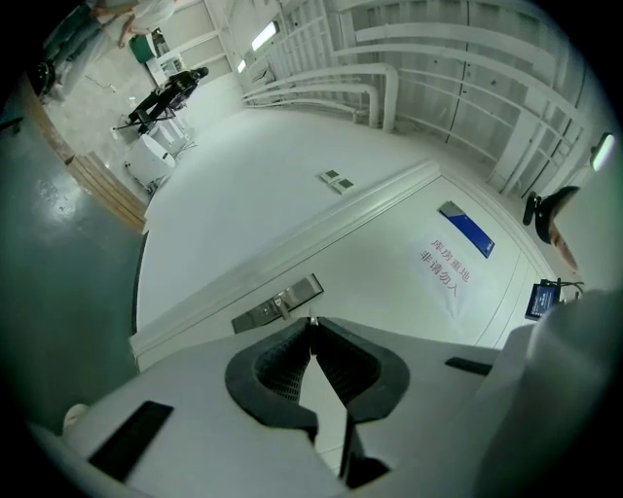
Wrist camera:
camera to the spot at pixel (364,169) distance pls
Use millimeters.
Roughly 705 millimetres from the viewpoint.

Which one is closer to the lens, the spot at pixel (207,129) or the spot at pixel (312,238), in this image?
The spot at pixel (312,238) is the nearer one.

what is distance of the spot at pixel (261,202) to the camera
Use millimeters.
I'd estimate 728 millimetres.

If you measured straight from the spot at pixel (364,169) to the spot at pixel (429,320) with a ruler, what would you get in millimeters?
Somewhere around 725 millimetres.

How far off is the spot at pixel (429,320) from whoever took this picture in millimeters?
340 millimetres.

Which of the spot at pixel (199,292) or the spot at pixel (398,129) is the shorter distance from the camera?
the spot at pixel (199,292)

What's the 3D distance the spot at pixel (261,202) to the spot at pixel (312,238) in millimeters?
Close to 379 millimetres.

